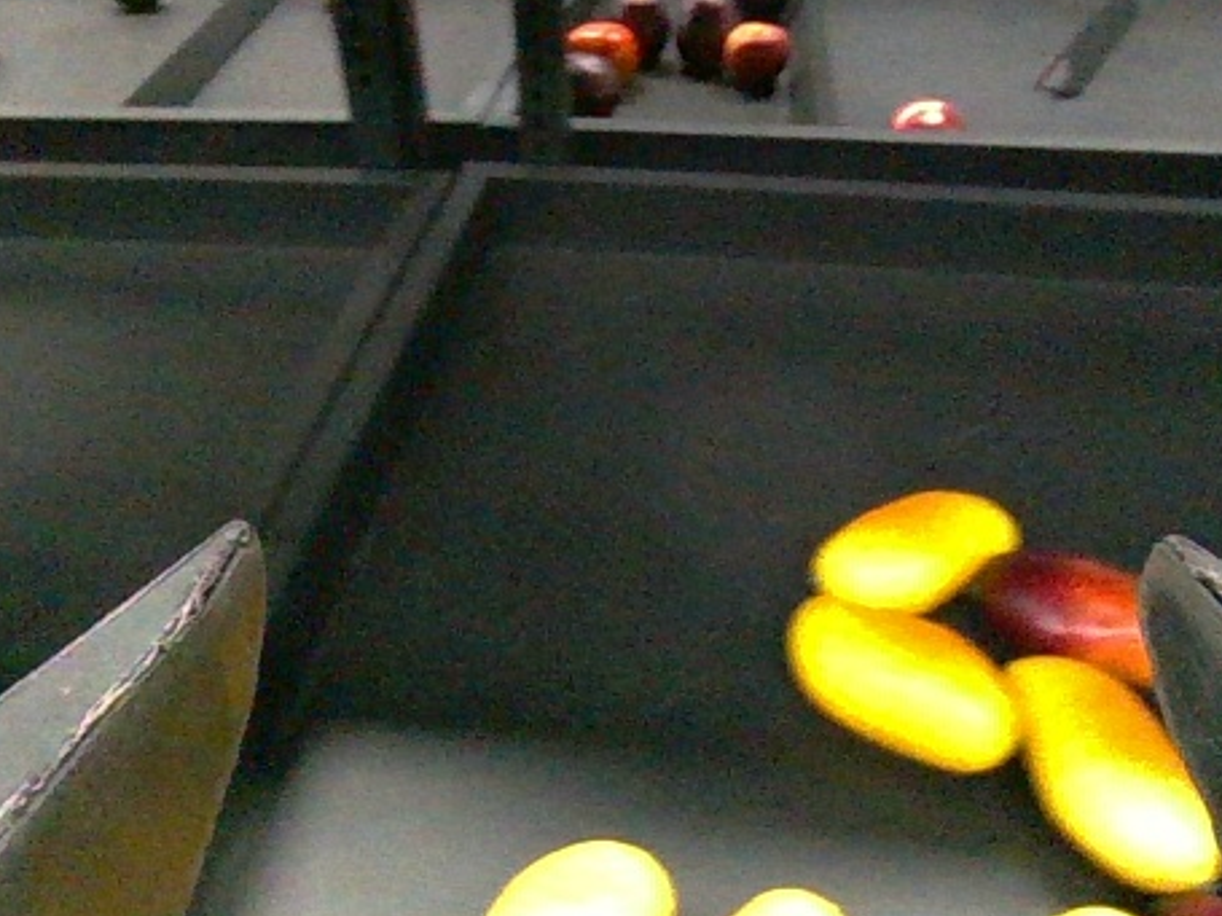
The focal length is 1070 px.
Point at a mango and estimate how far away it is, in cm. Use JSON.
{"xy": [895, 678], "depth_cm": 53.5}
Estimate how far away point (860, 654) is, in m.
0.55
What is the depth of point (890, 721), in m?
0.53
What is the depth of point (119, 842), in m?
0.07
